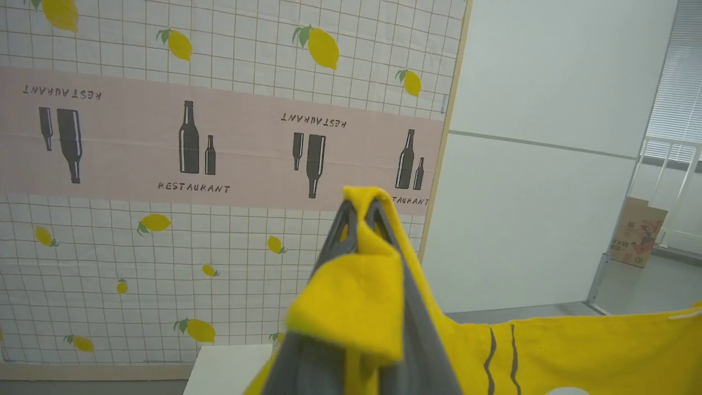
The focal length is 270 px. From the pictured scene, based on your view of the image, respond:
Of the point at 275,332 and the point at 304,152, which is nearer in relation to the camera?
the point at 304,152

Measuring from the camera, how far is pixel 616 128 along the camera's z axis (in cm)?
117.4

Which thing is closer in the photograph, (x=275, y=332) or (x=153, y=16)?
(x=153, y=16)

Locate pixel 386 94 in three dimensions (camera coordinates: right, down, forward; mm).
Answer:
(99, -257, 732)

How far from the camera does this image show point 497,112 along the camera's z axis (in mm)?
1024

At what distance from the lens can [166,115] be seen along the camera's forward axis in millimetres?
629

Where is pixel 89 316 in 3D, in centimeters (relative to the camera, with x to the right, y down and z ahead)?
(-74.5, 36.8, 72.2)

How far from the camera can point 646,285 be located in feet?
6.190

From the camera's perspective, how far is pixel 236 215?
0.732 m

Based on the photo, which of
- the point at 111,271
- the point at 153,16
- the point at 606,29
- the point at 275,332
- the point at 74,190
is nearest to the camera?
the point at 153,16

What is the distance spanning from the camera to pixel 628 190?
1.280 m

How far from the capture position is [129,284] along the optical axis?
0.721 meters

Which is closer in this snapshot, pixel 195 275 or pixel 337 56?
pixel 337 56

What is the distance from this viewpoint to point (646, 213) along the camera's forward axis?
2.046 m

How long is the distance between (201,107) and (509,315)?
156.5 centimetres

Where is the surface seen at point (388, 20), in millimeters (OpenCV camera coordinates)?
(98, -428, 679)

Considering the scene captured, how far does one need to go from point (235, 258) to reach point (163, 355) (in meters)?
0.409

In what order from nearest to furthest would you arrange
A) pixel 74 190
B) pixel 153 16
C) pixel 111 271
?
pixel 153 16 < pixel 74 190 < pixel 111 271

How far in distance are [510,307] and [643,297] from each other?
130.9 cm

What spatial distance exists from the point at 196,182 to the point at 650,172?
3.741 m

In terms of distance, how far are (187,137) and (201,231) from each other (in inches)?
9.93

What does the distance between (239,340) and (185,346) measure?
0.163 meters

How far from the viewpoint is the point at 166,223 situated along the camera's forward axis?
698mm
